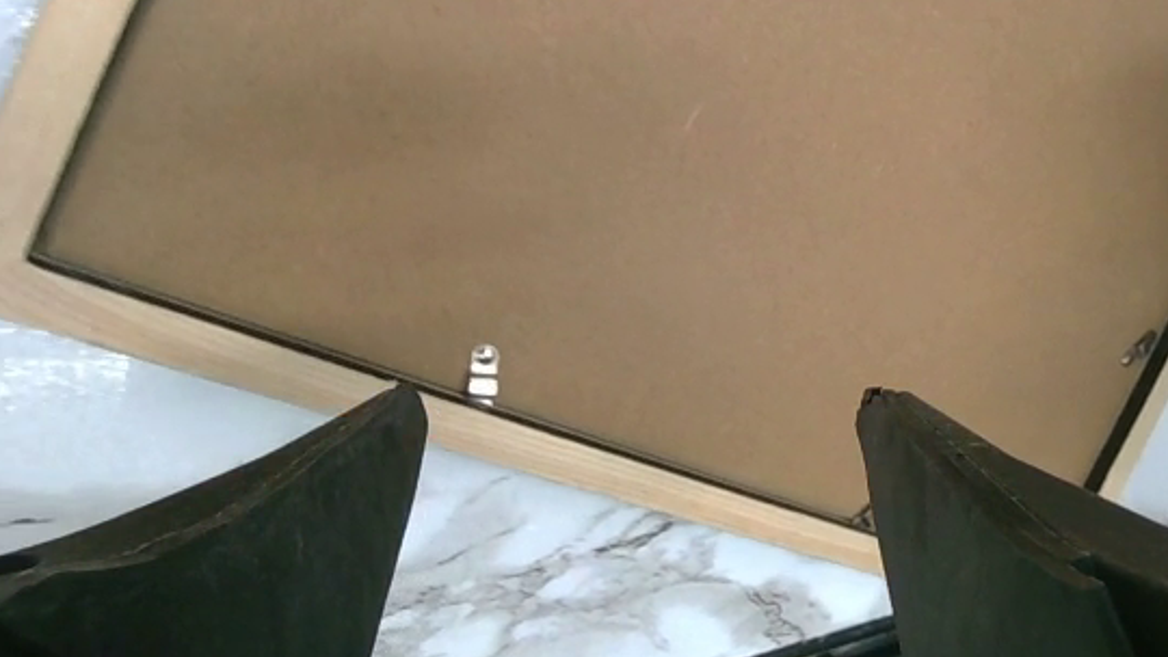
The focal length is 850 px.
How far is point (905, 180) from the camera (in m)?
0.313
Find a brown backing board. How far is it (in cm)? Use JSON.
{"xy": [632, 85], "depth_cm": 26.1}
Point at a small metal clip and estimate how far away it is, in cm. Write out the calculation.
Location: (485, 366)
Endpoints: (482, 344), (482, 405)
Apparent size = 405 - 344 = 61 px
True size: about 2.0 cm
Depth = focal length * true size / apparent size = 850 * 2.0 / 61 = 27.9 cm
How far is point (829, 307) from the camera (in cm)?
31.4
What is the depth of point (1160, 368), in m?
0.399
